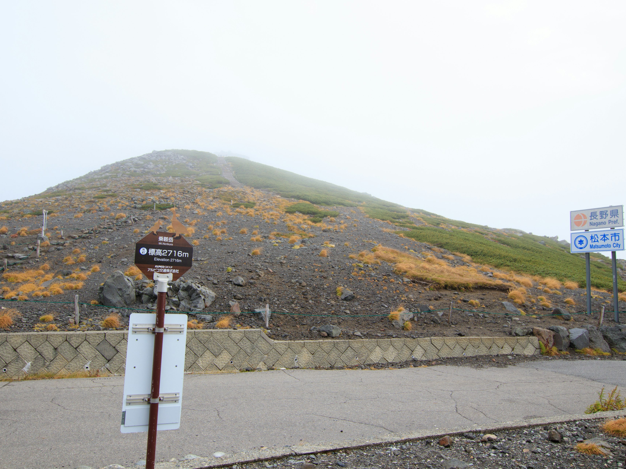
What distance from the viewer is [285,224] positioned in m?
28.9

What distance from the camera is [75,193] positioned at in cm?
3759

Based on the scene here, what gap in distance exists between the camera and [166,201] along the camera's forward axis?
3259cm

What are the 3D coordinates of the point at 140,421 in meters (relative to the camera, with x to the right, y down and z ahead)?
(-1.34, 1.46, 2.76)

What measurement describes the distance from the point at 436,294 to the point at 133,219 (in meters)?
20.2

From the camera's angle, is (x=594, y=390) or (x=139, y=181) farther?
(x=139, y=181)

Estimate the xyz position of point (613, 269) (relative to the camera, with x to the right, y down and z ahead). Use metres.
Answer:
(12.83, 1.52, 16.03)

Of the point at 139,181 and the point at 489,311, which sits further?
the point at 139,181

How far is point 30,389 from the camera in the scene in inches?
253

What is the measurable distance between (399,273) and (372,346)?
8960 mm

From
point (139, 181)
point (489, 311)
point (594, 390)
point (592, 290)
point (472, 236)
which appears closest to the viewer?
point (594, 390)

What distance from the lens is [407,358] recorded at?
1041 cm

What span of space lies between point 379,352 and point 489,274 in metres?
15.1

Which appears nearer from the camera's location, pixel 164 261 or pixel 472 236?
pixel 164 261

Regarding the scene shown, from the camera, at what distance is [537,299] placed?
18.1 m

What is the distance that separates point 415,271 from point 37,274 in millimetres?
17303

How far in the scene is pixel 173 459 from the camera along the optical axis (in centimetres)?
406

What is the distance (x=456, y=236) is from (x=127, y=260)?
1147 inches

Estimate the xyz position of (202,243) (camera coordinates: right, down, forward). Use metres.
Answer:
(-6.13, 0.51, 19.88)

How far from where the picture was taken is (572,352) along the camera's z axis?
12.5 meters

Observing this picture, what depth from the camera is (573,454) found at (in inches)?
177

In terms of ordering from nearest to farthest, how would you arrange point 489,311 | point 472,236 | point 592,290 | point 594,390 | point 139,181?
point 594,390 < point 489,311 < point 592,290 < point 472,236 < point 139,181

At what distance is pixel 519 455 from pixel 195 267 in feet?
44.8
